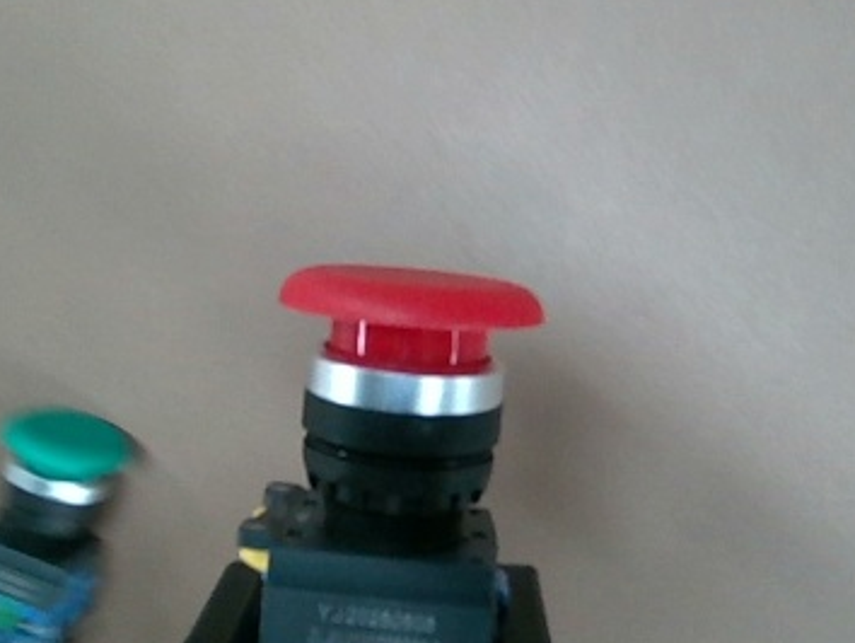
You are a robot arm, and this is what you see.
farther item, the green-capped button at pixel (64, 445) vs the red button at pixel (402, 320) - The green-capped button
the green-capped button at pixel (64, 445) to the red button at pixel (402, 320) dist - 20.1 centimetres
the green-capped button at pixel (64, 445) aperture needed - 3.8 centimetres
